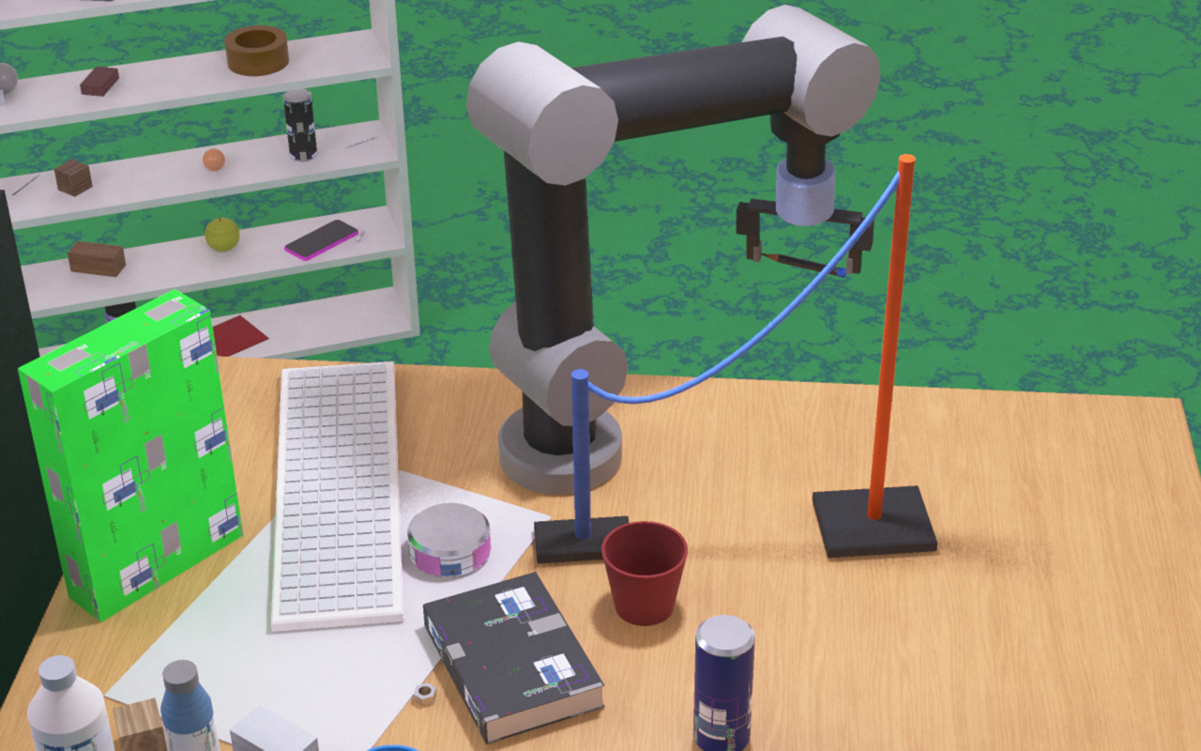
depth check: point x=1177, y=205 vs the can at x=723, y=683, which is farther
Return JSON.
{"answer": "point x=1177, y=205"}

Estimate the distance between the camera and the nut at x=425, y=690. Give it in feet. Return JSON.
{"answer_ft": 6.2}

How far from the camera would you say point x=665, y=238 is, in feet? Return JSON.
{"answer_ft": 14.3}

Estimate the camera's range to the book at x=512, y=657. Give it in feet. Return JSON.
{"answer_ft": 6.2}

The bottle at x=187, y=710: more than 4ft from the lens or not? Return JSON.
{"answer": true}

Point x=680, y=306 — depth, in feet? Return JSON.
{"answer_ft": 13.5}

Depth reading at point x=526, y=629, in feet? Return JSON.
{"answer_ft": 6.3}

